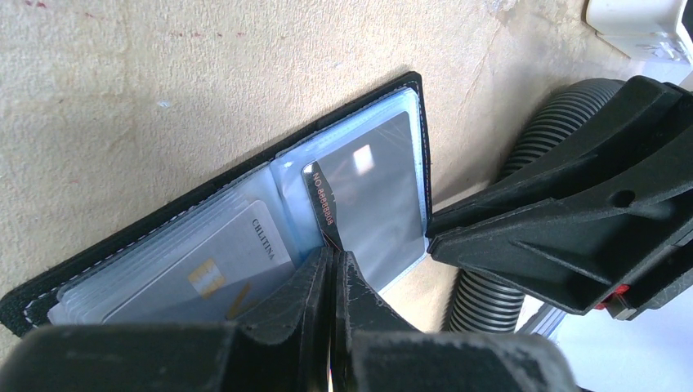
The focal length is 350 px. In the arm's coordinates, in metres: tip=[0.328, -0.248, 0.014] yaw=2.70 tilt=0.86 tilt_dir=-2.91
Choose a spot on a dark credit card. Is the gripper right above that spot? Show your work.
Dark credit card: at (324, 201)
Spot straight below the gripper: (320, 248)
Gap right in the picture ≈ -0.006 m
Gap up in the picture ≈ 0.026 m
Picture right, in the arm's axes = (cos(yaw), sin(yaw)) = (cos(2.70), sin(2.70)) = (-0.904, 0.427)
Picture up, in the arm's axes = (-sin(yaw), cos(yaw)) = (-0.427, -0.904)
Move = gap right · picture right + gap up · picture up = -0.006 · (-0.904, 0.427) + 0.026 · (-0.427, -0.904) = (-0.006, -0.026) m
New position = tip + move = (0.328, -0.248) + (-0.006, -0.026) = (0.322, -0.274) m
Distance to move = √((-0.006)² + (-0.026)²) = 0.027 m
Lined up (within 0.02 m)? 0.027 ≥ 0.02, so no
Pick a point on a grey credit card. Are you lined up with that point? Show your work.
Grey credit card: at (380, 189)
Spot straight below the gripper: (320, 248)
Gap right in the picture ≈ 0.025 m
Gap up in the picture ≈ 0.024 m
Picture right, in the arm's axes = (cos(yaw), sin(yaw)) = (cos(2.70), sin(2.70)) = (-0.904, 0.427)
Picture up, in the arm's axes = (-sin(yaw), cos(yaw)) = (-0.427, -0.904)
Move = gap right · picture right + gap up · picture up = 0.025 · (-0.904, 0.427) + 0.024 · (-0.427, -0.904) = (-0.033, -0.011) m
New position = tip + move = (0.328, -0.248) + (-0.033, -0.011) = (0.295, -0.259) m
Distance to move = √((-0.033)² + (-0.011)²) = 0.035 m
Lined up (within 0.02 m)? 0.035 ≥ 0.02, so no
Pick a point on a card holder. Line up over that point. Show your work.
Card holder: at (204, 192)
Spot straight below the gripper: (320, 248)
Gap right in the picture ≈ -0.048 m
Gap up in the picture ≈ 0.038 m
Picture right, in the arm's axes = (cos(yaw), sin(yaw)) = (cos(2.70), sin(2.70)) = (-0.904, 0.427)
Picture up, in the arm's axes = (-sin(yaw), cos(yaw)) = (-0.427, -0.904)
Move = gap right · picture right + gap up · picture up = -0.048 · (-0.904, 0.427) + 0.038 · (-0.427, -0.904) = (0.027, -0.055) m
New position = tip + move = (0.328, -0.248) + (0.027, -0.055) = (0.355, -0.303) m
Distance to move = √(0.027² + (-0.055)²) = 0.061 m
Lined up already (within 0.02 m)? 0.061 ≥ 0.02, so no
